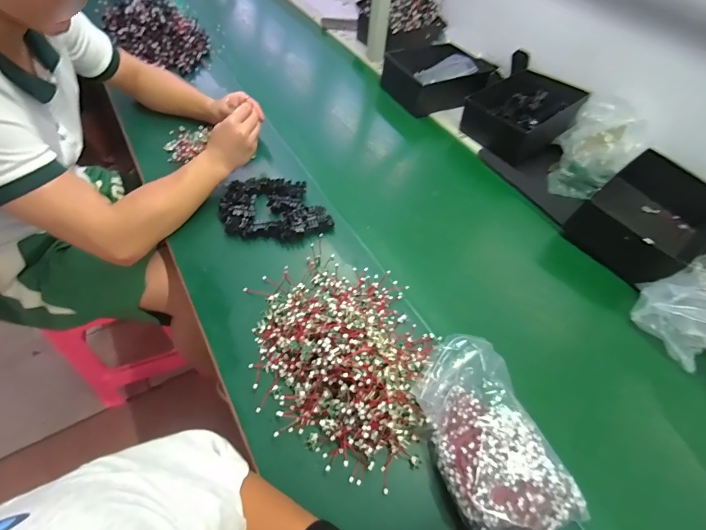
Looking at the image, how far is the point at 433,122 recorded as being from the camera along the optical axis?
3.101 ft

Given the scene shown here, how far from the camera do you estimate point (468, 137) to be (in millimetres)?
877

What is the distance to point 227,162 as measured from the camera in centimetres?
63.6

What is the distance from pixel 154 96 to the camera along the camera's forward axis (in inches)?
32.80

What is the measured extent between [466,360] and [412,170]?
1.00m

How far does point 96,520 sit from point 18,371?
1.44 m

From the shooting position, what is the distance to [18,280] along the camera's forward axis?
63.8cm

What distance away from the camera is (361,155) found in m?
1.41

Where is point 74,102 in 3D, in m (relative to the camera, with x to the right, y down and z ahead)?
(-0.533, -0.311, 0.668)

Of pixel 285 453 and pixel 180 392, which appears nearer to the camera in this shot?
pixel 285 453

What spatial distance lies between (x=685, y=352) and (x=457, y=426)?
0.42 metres

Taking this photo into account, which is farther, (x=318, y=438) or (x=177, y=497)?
(x=318, y=438)

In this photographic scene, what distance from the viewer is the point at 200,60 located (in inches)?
39.44

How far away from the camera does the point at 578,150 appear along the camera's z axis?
750 millimetres

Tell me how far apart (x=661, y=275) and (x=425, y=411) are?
1.657 ft

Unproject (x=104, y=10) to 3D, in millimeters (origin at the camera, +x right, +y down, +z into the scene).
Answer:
(-746, -762, 1049)

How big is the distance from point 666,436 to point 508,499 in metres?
0.48

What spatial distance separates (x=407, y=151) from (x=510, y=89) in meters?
0.47

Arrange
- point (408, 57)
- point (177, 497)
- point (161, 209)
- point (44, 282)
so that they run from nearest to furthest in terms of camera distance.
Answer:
point (177, 497) < point (161, 209) < point (44, 282) < point (408, 57)

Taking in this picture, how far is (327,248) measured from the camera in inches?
24.44

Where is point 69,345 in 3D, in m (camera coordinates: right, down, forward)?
(-0.808, 0.229, 0.995)

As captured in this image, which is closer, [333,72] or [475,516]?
[475,516]

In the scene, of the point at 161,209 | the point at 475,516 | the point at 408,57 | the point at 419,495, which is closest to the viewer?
the point at 475,516
